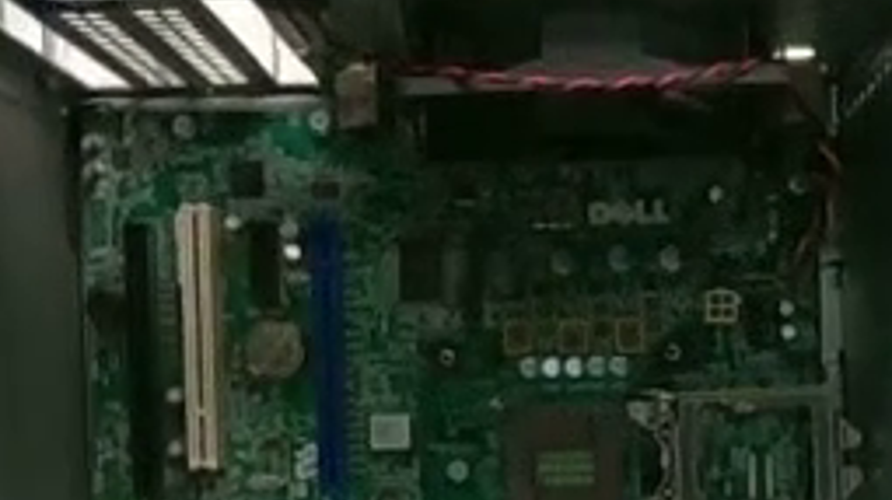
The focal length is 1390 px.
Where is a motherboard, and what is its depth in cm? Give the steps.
Pixel: (466, 438)
Endpoints: (94, 468), (843, 454)
Apparent size = √((843 − 94)² + (468 − 454)²) = 749 px
Actual size ≈ 24.5 cm
Depth = focal length × actual size ÷ apparent size = 1390 × 24.5 ÷ 749 = 45.5 cm
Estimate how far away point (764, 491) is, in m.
0.458
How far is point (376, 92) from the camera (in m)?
0.431
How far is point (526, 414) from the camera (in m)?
0.457
